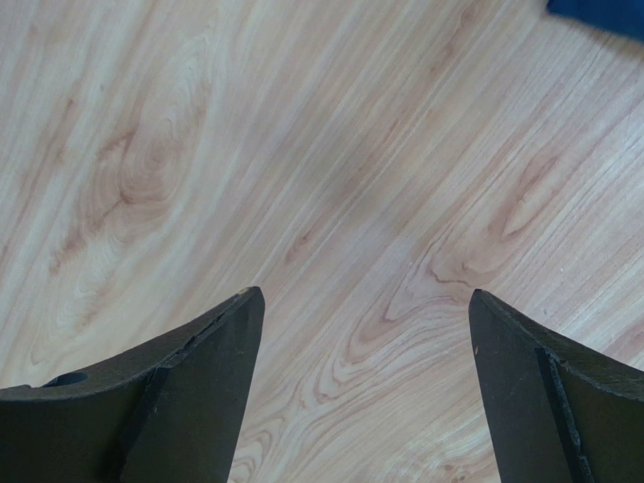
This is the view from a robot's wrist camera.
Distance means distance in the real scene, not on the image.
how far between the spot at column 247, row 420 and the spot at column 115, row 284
131 millimetres
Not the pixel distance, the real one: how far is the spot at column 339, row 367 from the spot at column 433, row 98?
170 millimetres
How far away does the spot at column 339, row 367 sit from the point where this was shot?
277 millimetres
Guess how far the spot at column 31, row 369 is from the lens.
362 millimetres
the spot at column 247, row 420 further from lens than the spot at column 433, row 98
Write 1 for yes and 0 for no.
1
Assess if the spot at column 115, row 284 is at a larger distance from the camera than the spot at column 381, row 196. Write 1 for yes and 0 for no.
1
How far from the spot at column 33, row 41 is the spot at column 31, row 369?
241 millimetres
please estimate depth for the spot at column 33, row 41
280 millimetres
